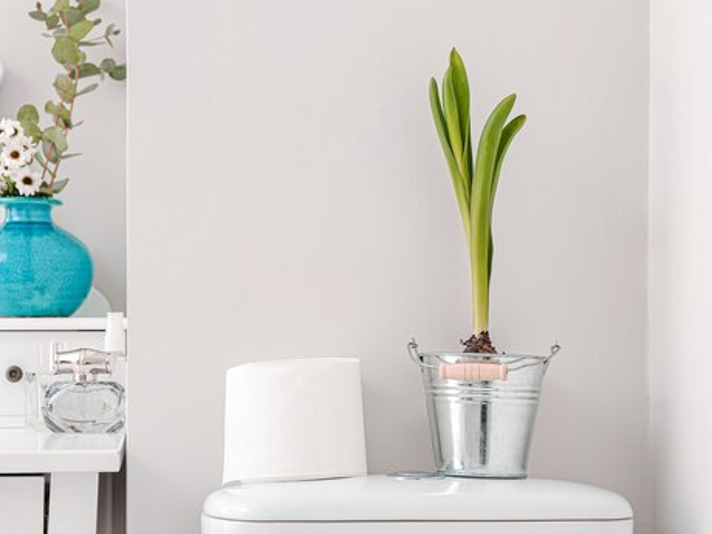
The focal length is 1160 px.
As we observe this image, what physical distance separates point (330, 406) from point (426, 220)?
247mm

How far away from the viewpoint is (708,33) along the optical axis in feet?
3.74

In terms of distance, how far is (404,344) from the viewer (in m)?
1.29

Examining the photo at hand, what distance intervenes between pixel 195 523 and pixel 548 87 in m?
0.62

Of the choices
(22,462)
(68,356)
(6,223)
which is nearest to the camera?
(22,462)

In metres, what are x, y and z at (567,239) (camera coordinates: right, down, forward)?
(0.24, -0.03, 1.30)

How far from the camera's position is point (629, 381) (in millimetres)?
1304

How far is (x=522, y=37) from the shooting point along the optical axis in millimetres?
1308

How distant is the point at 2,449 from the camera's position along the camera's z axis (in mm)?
1198

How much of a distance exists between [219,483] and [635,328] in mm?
494

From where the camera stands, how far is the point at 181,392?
4.15ft

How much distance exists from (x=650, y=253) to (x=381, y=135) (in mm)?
328

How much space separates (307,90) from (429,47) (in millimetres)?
146

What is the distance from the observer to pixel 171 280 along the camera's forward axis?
1.27 m

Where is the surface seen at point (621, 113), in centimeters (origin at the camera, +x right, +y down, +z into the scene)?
(30, -17, 131)

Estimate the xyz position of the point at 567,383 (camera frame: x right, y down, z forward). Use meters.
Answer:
(0.24, 0.13, 1.30)

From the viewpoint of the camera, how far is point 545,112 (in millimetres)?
1308

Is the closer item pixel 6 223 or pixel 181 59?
pixel 181 59

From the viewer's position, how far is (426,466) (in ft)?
4.25

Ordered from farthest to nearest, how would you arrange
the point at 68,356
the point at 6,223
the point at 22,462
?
the point at 6,223 > the point at 68,356 > the point at 22,462

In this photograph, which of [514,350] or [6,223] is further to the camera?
[6,223]

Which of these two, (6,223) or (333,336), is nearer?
(333,336)

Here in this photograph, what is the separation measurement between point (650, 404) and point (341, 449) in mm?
364
